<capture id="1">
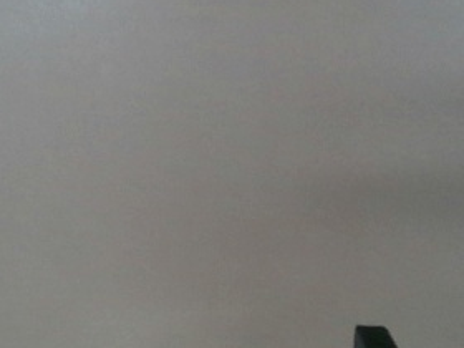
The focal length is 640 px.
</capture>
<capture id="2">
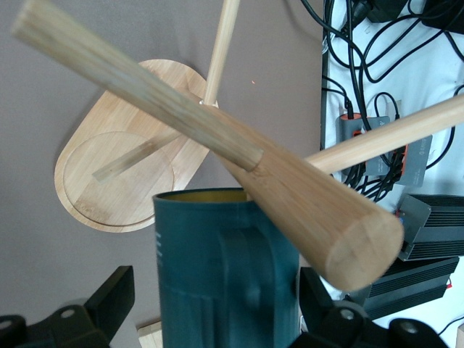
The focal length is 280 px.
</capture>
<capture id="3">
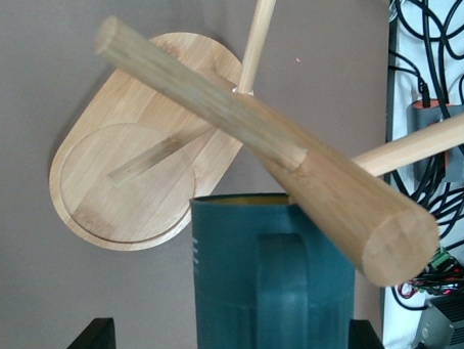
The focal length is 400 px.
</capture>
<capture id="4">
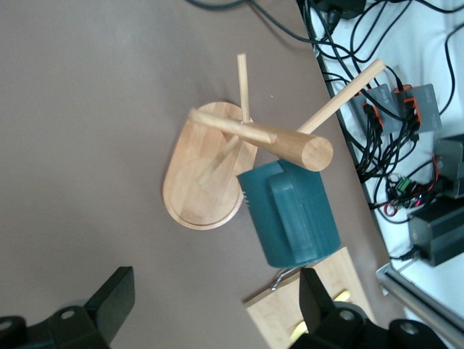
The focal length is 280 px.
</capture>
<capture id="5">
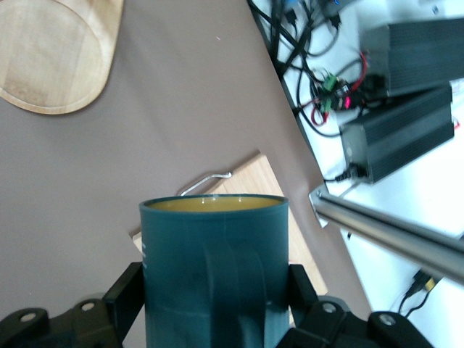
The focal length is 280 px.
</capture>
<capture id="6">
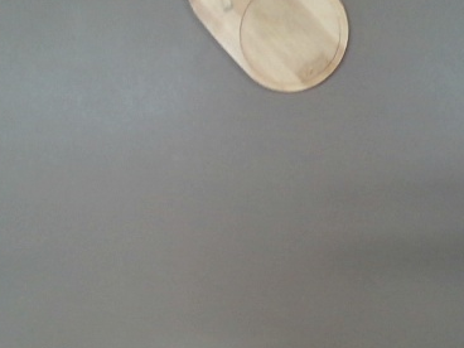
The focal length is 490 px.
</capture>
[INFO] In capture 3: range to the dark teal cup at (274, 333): 5.4 in
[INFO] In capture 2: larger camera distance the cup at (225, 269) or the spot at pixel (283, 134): The spot at pixel (283, 134)
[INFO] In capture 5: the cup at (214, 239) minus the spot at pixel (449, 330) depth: -29.7 in
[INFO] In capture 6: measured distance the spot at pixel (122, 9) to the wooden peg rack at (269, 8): 7.1 in
